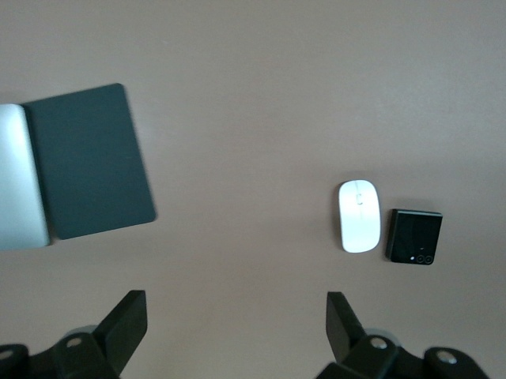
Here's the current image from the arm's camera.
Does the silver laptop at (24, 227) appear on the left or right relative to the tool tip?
left
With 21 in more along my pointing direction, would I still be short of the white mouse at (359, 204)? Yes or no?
no
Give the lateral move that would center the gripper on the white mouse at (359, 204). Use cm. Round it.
16 to the right
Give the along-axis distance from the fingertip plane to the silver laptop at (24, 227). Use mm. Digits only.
287
